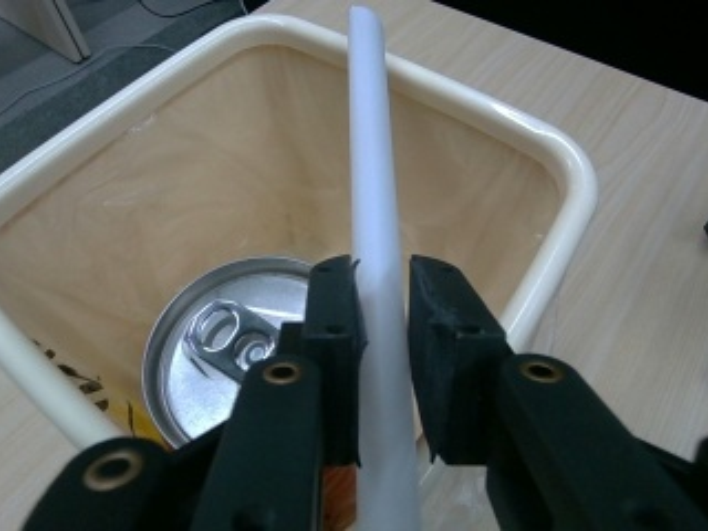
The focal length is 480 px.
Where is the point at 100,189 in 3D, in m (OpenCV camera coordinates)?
(-0.095, -0.029, 0.177)

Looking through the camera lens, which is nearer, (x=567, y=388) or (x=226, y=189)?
(x=567, y=388)

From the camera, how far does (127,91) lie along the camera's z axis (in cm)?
17.2

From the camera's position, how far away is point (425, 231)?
0.23 m

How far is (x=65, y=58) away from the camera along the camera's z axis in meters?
1.46

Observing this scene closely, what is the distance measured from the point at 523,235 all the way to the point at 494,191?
0.02 m

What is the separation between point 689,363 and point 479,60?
28.9cm

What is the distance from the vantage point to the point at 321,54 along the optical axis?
0.19 m

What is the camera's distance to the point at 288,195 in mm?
267

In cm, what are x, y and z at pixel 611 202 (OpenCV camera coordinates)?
(18.1, -4.4, 33.9)

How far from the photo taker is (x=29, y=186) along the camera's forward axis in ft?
0.51

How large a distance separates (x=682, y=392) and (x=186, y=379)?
279 mm

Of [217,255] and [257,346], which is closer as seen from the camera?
[257,346]

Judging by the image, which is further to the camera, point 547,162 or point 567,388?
point 547,162

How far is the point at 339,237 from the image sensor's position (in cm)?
28.4

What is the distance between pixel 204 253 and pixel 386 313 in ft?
0.56

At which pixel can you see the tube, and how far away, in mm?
(372, 222), 107 mm

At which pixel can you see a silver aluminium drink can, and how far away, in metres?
(215, 355), 0.104 metres

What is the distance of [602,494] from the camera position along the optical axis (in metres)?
0.05
